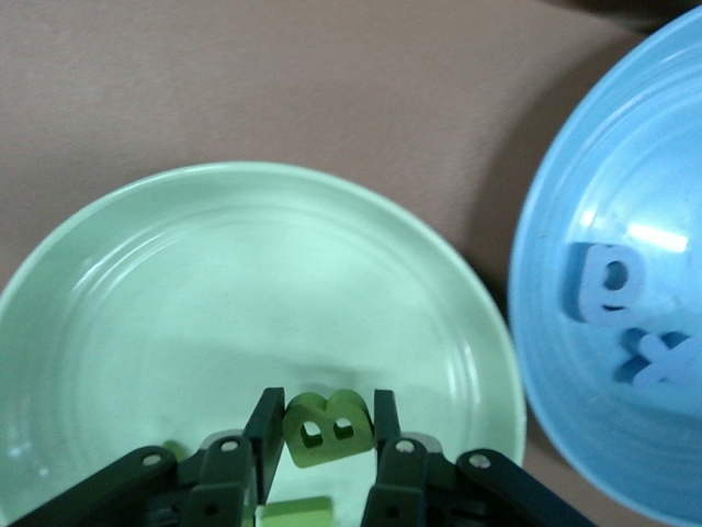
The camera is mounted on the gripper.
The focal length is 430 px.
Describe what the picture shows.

A black gripper holds a green letter B over a pale green plate, next to a blue dish with blue letter-shaped pieces on it.

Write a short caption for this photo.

Robot gripper holding a green letter

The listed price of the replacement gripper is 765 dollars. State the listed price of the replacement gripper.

765 dollars

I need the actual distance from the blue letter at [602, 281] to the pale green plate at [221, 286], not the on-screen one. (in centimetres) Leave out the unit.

14.7

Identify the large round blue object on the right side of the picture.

It is a blue plate or shallow dish.

